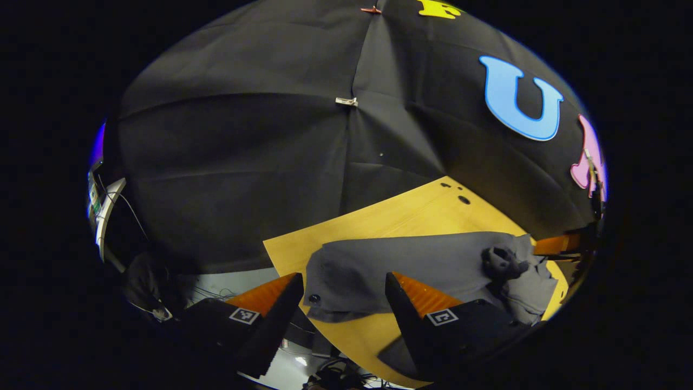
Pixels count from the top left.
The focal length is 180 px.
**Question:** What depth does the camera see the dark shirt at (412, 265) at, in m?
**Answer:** 0.274 m.

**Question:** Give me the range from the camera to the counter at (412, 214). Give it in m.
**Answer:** 0.447 m.

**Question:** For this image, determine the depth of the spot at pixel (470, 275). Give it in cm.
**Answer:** 25.0 cm.

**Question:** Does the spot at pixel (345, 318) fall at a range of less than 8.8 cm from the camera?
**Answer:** No.

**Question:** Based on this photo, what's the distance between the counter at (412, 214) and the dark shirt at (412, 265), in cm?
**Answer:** 20.4 cm.

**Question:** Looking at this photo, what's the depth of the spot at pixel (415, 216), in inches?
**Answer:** 17.3 in.

